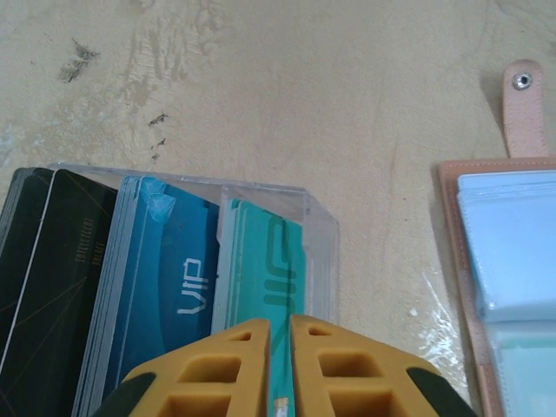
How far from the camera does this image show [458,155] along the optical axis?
0.622ft

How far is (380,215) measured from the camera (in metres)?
0.18

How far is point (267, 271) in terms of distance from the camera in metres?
0.14

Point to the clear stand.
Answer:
(321,252)

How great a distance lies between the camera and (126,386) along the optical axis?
0.06m

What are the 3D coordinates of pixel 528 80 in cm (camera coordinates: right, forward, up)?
(14.4, 19.0, 7.1)

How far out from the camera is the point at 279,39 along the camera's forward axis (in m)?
0.22

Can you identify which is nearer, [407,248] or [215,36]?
[407,248]

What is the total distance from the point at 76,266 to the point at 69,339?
0.02 m

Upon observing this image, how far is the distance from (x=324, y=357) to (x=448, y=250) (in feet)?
0.43

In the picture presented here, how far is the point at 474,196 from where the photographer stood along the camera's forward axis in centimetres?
16.8

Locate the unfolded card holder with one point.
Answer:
[499,252]

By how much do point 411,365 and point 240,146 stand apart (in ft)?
0.51

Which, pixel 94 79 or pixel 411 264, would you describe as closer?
pixel 411 264

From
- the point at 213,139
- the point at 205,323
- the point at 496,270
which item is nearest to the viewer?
the point at 205,323

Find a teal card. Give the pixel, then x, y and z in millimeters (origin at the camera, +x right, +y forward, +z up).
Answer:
(260, 261), at (-6, 134, -22)

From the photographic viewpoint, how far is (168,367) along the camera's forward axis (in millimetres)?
66

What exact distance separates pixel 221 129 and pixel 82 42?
121mm

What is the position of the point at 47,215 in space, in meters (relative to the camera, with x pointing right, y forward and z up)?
(-0.069, 0.102, -0.003)

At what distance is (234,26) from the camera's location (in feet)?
0.74
